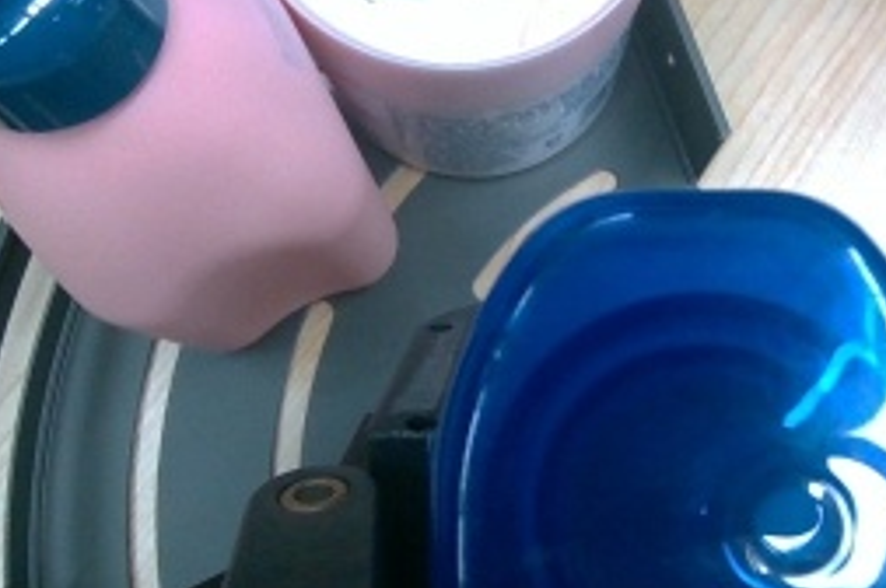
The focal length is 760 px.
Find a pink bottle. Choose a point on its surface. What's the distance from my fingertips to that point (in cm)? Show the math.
Where the fingertips would meet: at (626, 390), depth ≈ 11.2 cm
Pink bottle: at (162, 148), depth ≈ 12.4 cm
Ahead = object depth − fingertip depth = 12.4 − 11.2 = 1.2 cm
Right of the fingertips ≈ -7.5 cm
Down from the fingertips ≈ -3.9 cm
Distance = √(ahead² + right² + down²) = √(1.2² + (-7.5)² + (-3.9)²) = 8.5 cm
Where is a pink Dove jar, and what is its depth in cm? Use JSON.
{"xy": [467, 22], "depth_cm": 16.2}
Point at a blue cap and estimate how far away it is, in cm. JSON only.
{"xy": [8, 12], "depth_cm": 9.7}
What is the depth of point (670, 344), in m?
0.072
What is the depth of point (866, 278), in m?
0.071
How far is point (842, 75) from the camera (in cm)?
24.2
